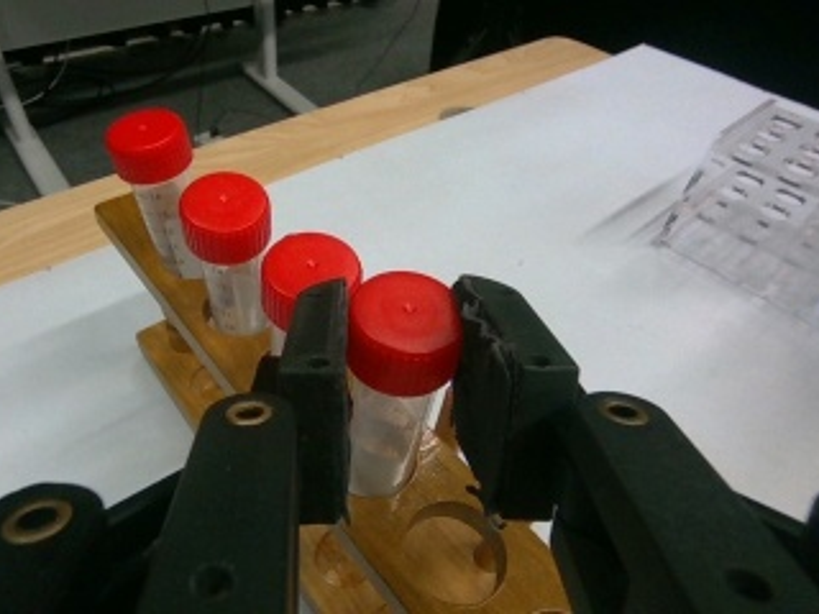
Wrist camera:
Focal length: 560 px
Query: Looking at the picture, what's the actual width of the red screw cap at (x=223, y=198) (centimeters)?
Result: About 1.9cm.
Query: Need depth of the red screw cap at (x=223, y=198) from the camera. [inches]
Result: About 5.1in.
